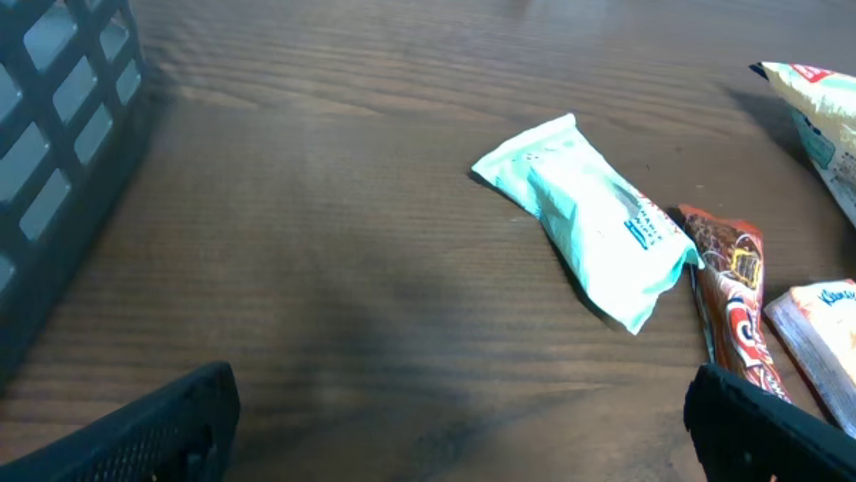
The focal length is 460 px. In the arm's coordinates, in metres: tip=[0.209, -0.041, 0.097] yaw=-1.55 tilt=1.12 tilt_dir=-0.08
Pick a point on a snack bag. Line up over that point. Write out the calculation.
Snack bag: at (729, 238)
Going straight down, the gripper lands at: (400, 477)
Error right in the image ~ 0.170 m
Error up in the image ~ 0.119 m
Image right, in the arm's axes = (cos(yaw), sin(yaw)) = (cos(-1.55), sin(-1.55)) = (0.021, -1.000)
Image up, in the arm's axes = (-sin(yaw), cos(yaw)) = (1.000, 0.021)
Move = error right * image right + error up * image up = 0.170 * (0.021, -1.000) + 0.119 * (1.000, 0.021) = (0.123, -0.168) m
Target = tip + move = (0.209, -0.041) + (0.123, -0.168) = (0.332, -0.209) m
Distance to move = sqrt(0.123**2 + (-0.168)**2) = 0.208 m
Lined up before the move (within 0.02 m)? 0.208 >= 0.02, so no
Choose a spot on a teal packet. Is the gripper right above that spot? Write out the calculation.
Teal packet: at (624, 245)
Going straight down, the gripper lands at: (400, 477)
Error right in the image ~ 0.099 m
Error up in the image ~ 0.101 m
Image right, in the arm's axes = (cos(yaw), sin(yaw)) = (cos(-1.55), sin(-1.55)) = (0.021, -1.000)
Image up, in the arm's axes = (-sin(yaw), cos(yaw)) = (1.000, 0.021)
Move = error right * image right + error up * image up = 0.099 * (0.021, -1.000) + 0.101 * (1.000, 0.021) = (0.103, -0.097) m
Target = tip + move = (0.209, -0.041) + (0.103, -0.097) = (0.312, -0.138) m
Distance to move = sqrt(0.103**2 + (-0.097)**2) = 0.141 m
Lined up (within 0.02 m)? 0.141 >= 0.02, so no
